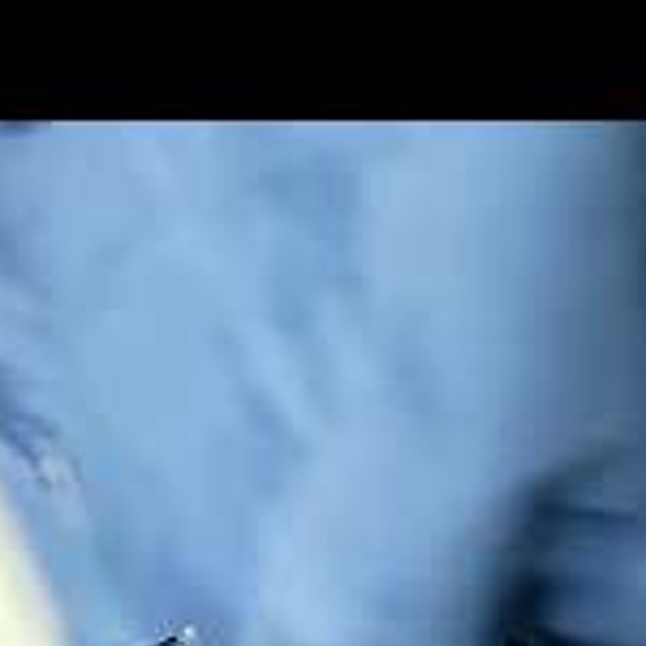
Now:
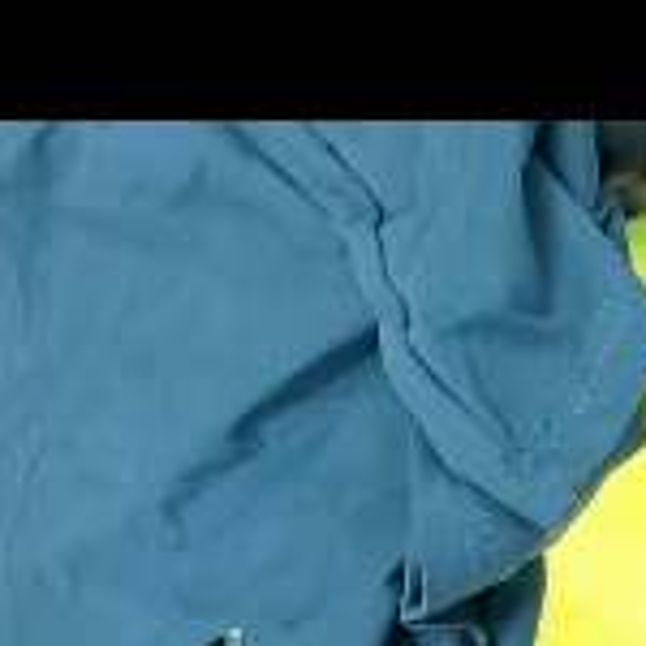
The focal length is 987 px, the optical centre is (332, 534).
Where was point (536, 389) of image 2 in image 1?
out of view
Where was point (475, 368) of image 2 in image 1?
out of view
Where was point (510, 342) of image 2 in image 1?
out of view
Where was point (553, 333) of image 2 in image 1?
out of view
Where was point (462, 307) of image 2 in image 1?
out of view
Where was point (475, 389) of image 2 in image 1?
out of view
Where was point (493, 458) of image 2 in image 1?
out of view
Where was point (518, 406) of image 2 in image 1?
out of view
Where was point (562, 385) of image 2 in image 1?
out of view
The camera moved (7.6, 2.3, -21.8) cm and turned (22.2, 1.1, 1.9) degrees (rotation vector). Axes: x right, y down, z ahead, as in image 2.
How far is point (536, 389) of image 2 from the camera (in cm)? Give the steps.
In image 1: out of view, so can't triangulate
Depth by eye ≈ 26.4 cm
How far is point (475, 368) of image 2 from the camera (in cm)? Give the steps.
In image 1: out of view, so can't triangulate
Depth by eye ≈ 26.7 cm
